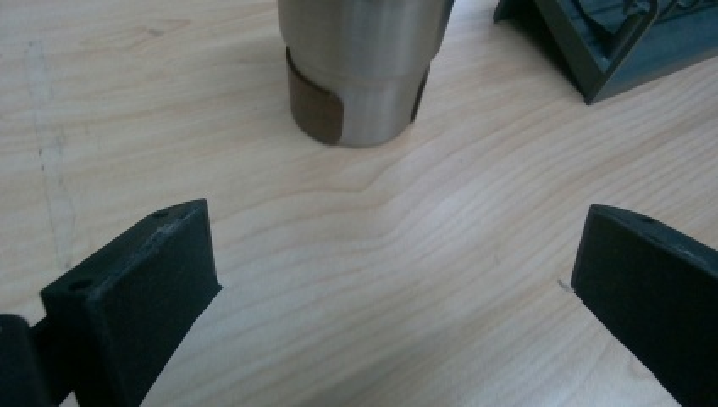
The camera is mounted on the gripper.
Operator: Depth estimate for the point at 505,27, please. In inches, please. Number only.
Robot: 10.1
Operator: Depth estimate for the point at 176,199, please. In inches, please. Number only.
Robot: 6.4
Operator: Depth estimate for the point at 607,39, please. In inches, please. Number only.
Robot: 8.3
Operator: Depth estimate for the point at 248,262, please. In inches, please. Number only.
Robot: 5.9
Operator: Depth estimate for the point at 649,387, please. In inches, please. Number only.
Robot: 5.3
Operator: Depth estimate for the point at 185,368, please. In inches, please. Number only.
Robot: 5.0
